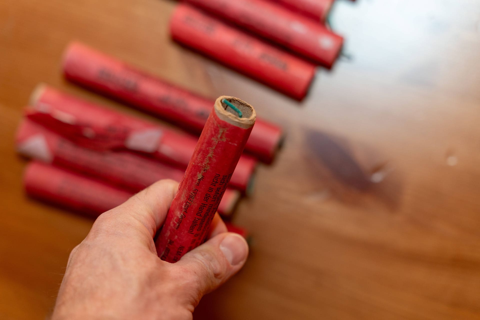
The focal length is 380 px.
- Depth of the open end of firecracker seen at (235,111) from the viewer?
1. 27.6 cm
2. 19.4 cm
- 2. 19.4 cm
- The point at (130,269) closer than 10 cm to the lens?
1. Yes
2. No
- 2. No
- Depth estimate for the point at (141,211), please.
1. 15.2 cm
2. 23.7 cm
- 2. 23.7 cm
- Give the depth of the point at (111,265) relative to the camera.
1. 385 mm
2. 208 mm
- 2. 208 mm
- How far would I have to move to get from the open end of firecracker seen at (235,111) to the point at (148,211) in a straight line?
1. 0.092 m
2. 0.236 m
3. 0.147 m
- 1. 0.092 m
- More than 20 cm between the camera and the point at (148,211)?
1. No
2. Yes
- 2. Yes
